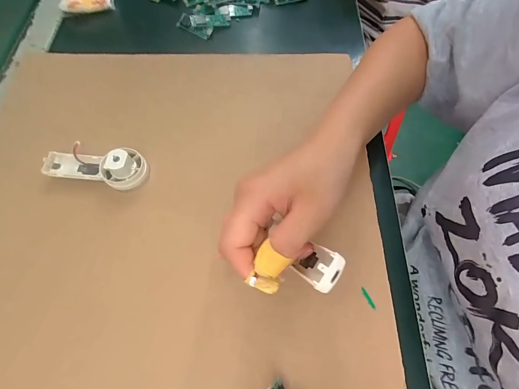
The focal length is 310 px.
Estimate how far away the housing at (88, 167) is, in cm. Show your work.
Opposite edges: (47, 154), (148, 175)
Real span ≈ 9.8 cm
Span in the image = √((148 − 47)² + (175 − 154)²) = 103 px
Depth = focal length × real span / span in the image = 310 × 9.8 / 103 = 29.5 cm
